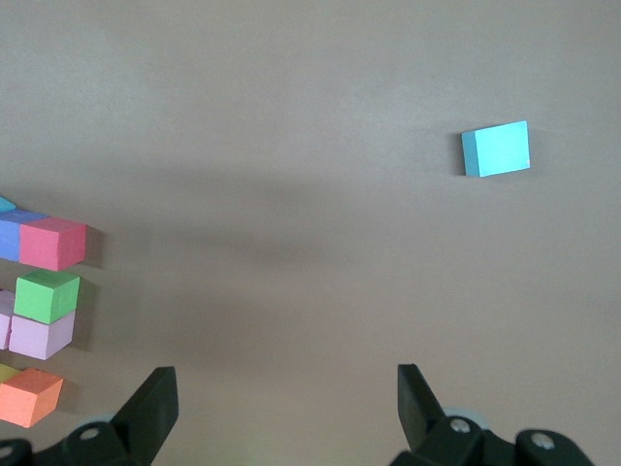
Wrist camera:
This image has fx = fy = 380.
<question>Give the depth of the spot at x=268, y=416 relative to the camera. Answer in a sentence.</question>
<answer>The camera is separated from the spot at x=268, y=416 by 63.3 cm.</answer>
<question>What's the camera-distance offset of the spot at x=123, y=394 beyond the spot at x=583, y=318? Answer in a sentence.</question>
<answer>The depth offset of the spot at x=123, y=394 relative to the spot at x=583, y=318 is 10.2 cm.</answer>
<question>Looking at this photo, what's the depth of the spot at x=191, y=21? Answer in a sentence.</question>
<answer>Measured from the camera, the spot at x=191, y=21 is 51.3 cm away.</answer>
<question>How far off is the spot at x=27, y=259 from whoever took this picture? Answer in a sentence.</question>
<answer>Looking through the camera, the spot at x=27, y=259 is about 54.2 cm away.</answer>
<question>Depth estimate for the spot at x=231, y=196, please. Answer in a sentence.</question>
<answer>The spot at x=231, y=196 is at a depth of 56.0 cm.</answer>
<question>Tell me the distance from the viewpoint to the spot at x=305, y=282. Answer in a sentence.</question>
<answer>From the lens, the spot at x=305, y=282 is about 57.7 cm away.</answer>
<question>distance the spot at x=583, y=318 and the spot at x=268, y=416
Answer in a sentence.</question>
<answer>The spot at x=583, y=318 and the spot at x=268, y=416 are 51.7 cm apart.</answer>
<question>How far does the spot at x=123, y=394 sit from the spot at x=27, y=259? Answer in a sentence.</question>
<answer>A straight line from the spot at x=27, y=259 to the spot at x=123, y=394 would be 28.0 cm long.</answer>
